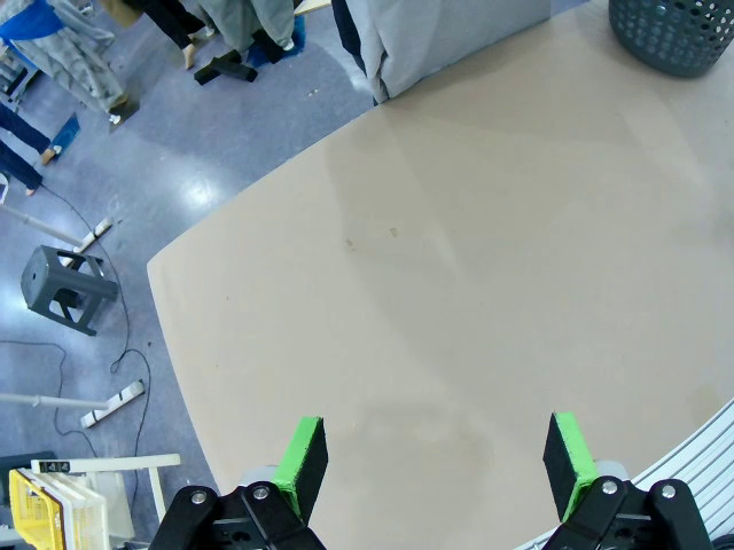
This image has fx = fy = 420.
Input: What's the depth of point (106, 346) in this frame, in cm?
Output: 176.3 centimetres
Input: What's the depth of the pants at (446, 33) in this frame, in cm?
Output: 47.1 centimetres
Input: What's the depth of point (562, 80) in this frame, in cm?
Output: 48.8 centimetres
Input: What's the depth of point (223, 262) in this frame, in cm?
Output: 57.3 centimetres
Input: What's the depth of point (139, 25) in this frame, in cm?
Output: 252.9 centimetres
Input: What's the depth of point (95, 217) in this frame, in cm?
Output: 203.7 centimetres
